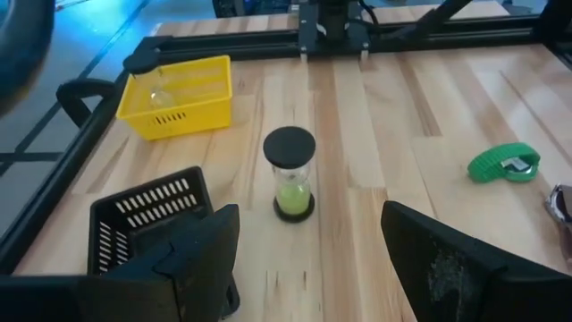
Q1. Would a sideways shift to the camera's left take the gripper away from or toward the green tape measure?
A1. Away from.

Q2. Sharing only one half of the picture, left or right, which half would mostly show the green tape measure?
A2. Right.

